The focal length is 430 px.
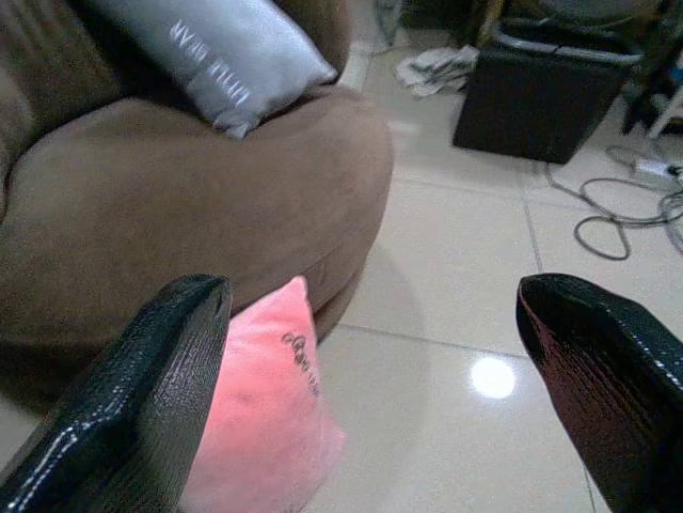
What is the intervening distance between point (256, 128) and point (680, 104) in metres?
1.484

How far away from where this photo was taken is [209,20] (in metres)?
0.642

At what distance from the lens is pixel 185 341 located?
0.073 meters

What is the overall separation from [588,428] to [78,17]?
867mm

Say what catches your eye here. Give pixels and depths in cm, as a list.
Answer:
- pink pillow (261, 426): 49.8 cm

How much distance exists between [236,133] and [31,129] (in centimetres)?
33.1

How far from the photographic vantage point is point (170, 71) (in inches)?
26.70

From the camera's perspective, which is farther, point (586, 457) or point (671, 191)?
point (671, 191)

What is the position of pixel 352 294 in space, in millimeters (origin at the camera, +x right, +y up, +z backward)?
(31, -90, -942)

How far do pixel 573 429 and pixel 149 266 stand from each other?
51.4 centimetres

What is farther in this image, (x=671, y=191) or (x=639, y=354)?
(x=671, y=191)

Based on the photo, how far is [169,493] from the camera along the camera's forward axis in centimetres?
7.1

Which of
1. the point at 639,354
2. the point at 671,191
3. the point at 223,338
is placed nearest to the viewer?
the point at 639,354

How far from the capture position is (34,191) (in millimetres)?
597

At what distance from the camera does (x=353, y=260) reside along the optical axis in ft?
2.333

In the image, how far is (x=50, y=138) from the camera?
2.309 feet

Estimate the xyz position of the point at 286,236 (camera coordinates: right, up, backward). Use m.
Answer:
(-0.069, 0.022, -0.582)

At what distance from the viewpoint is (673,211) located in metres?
1.254
